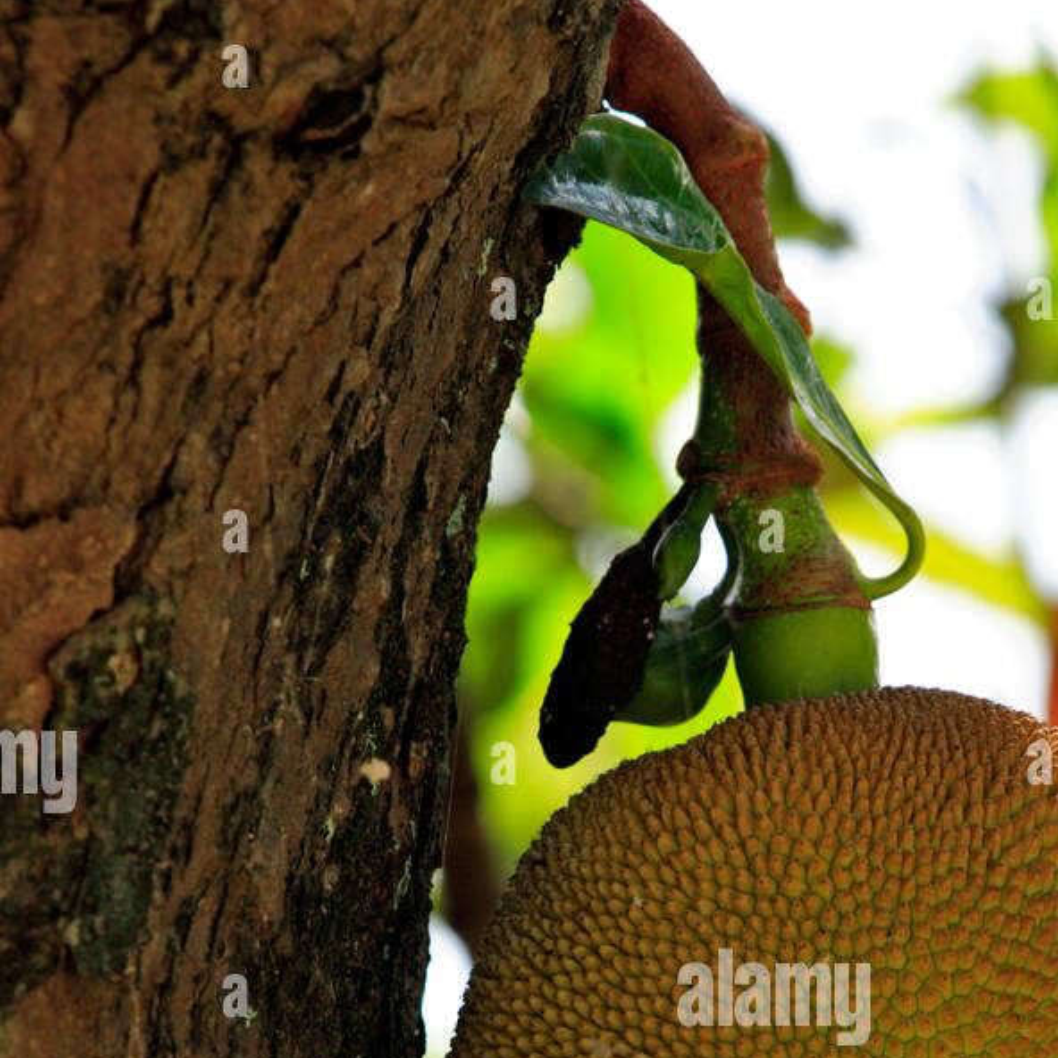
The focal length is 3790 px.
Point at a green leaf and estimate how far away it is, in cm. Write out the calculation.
Position in the image: (706, 251)
Edges: (581, 125), (921, 563)
Span in pixels = √((921 - 581)² + (563 - 125)²) = 554 px
True span ≈ 16.5 cm
Depth = focal length × true span / span in pixels = 3790 × 16.5 / 554 = 112.9 cm
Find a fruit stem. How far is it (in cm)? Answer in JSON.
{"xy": [737, 372], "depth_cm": 125.0}
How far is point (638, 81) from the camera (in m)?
1.199
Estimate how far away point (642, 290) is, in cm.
177.0
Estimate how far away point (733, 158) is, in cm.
120.0
